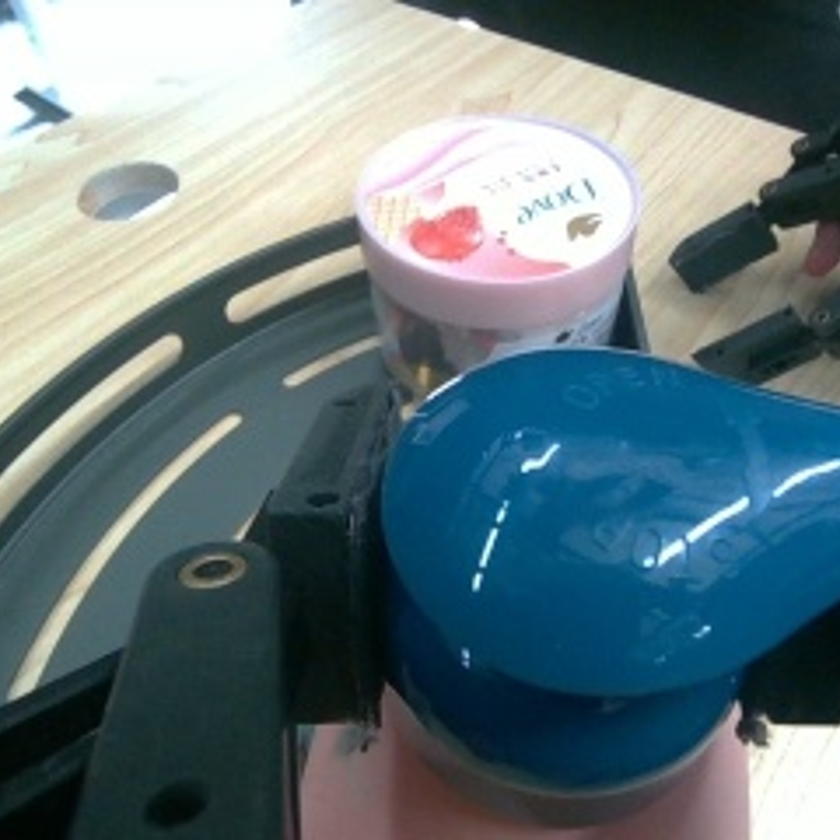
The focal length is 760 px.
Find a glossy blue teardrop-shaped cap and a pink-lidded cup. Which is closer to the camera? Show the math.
Glossy blue teardrop-shaped cap: pixel (638, 509), depth ~ 6.8 cm
Pink-lidded cup: pixel (495, 197), depth ~ 25.4 cm
Compare the depths: 6.8 < 25.4
Closer to the camera: glossy blue teardrop-shaped cap
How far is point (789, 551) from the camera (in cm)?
6.8
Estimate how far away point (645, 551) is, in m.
0.066
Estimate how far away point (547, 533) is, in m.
0.067
